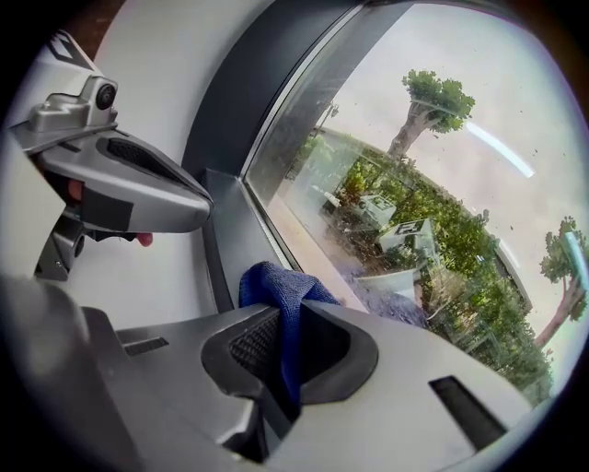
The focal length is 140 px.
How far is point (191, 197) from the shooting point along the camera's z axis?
3.01 inches

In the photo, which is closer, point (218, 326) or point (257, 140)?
point (218, 326)

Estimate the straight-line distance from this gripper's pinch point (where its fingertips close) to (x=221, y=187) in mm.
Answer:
217

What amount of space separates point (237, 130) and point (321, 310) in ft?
1.00

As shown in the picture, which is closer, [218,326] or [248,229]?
[218,326]

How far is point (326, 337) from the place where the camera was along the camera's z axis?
70 mm

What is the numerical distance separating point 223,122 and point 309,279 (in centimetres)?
28.8

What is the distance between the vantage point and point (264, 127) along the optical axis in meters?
0.24

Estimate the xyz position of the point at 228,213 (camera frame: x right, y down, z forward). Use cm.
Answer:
(-9.5, -2.6, 19.3)

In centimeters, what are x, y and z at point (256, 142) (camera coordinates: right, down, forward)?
(-7.6, -18.3, 25.3)

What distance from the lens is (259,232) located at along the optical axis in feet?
0.67

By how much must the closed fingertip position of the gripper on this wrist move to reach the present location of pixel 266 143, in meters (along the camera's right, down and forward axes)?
(-0.051, -0.241, 0.159)

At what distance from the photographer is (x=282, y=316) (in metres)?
0.09

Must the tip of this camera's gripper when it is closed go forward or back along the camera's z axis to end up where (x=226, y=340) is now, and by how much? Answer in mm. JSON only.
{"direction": "back", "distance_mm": 59}

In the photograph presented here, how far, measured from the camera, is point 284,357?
8.6 centimetres

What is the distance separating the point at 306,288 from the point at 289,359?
0.06 meters

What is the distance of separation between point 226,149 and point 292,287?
0.912 feet

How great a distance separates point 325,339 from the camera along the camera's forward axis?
71 millimetres

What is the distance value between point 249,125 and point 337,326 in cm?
31.8

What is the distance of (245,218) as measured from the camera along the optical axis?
0.21 meters

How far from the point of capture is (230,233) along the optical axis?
6.61 inches

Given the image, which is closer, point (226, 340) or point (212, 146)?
point (226, 340)

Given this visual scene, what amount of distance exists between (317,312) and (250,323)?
0.04 m

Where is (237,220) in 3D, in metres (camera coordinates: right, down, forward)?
(-0.081, -0.015, 0.194)
